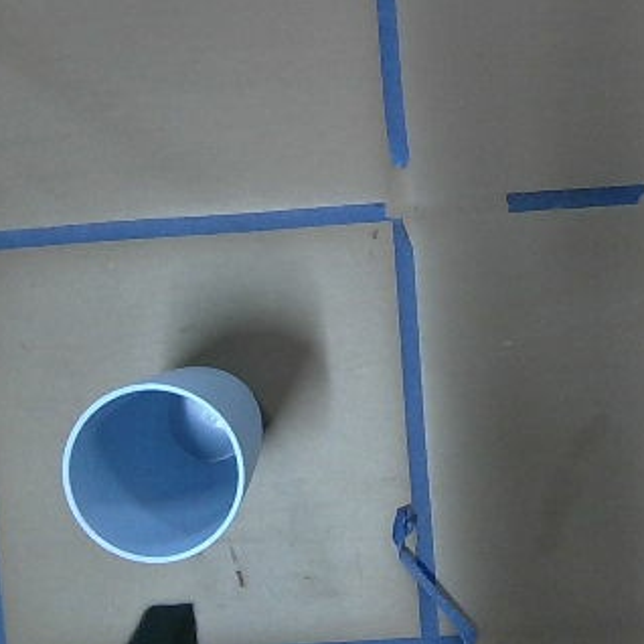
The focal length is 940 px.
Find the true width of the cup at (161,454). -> 0.087 m
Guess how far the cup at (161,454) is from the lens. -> 0.488 m
